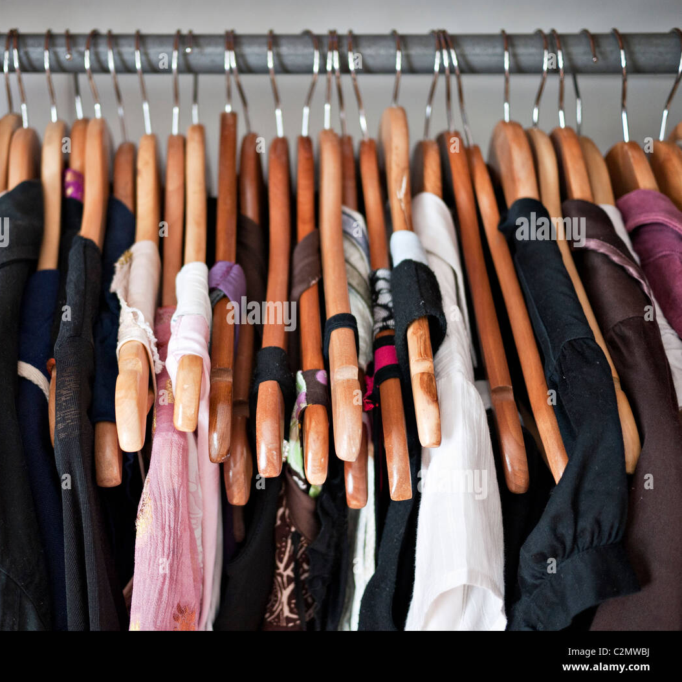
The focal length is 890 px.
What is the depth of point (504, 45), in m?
0.542
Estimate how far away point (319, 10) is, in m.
0.716
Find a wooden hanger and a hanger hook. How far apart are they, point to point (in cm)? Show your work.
Wooden hanger: pixel (482, 294), depth ≈ 49.7 cm
Hanger hook: pixel (623, 85), depth ≈ 54.0 cm
Offset in the image plane ≈ 16.2 cm
Depth offset = 54.0 - 49.7 = 4.3 cm
Distance = √(offset in the image plane² + depth offset²) = √(16.2² + 4.3²) = 16.8 cm
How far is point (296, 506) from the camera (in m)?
0.467
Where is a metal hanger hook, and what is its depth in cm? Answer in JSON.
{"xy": [459, 87], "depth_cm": 55.5}
